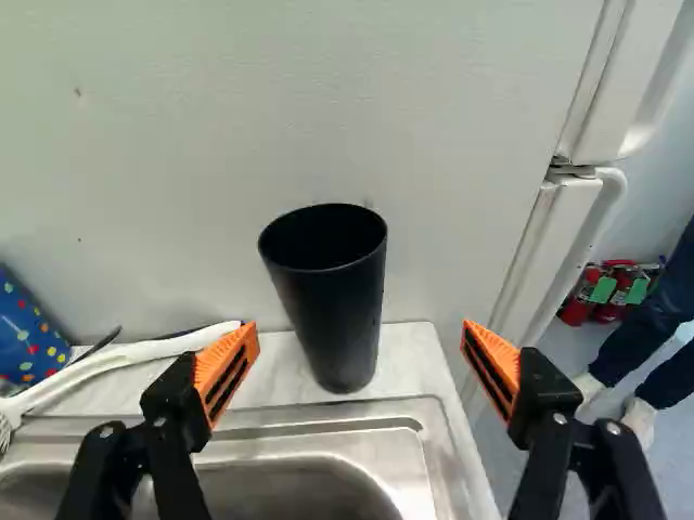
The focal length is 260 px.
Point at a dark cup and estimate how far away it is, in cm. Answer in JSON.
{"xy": [331, 303], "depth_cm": 16.5}
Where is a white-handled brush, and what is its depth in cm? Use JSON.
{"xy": [120, 358], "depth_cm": 27.8}
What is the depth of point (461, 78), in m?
0.176
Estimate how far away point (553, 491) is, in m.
0.080
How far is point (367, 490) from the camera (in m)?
0.215
